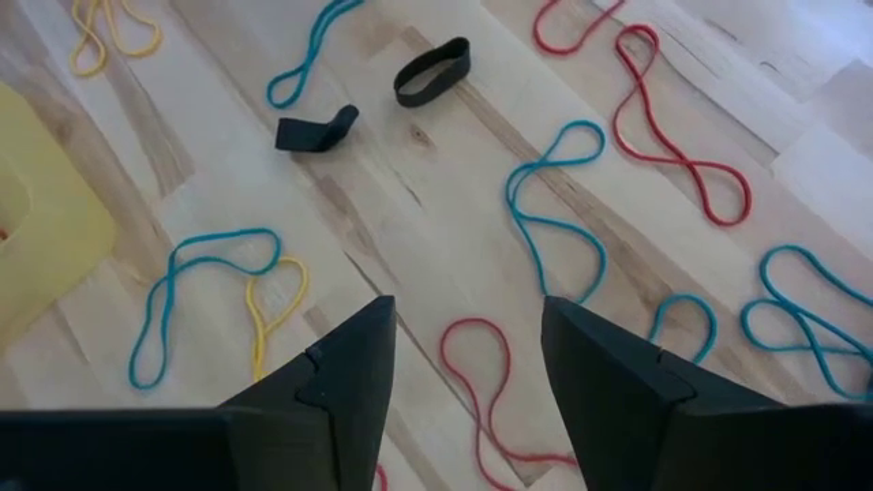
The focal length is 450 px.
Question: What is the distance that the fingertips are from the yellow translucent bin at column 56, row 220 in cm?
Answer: Around 27.2 cm

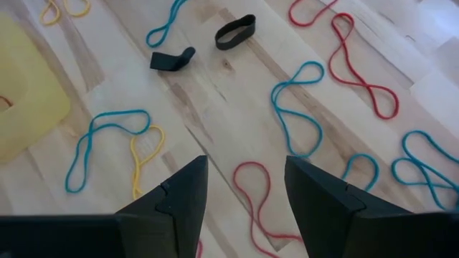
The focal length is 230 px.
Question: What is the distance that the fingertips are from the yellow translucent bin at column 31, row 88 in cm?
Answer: Around 27.8 cm

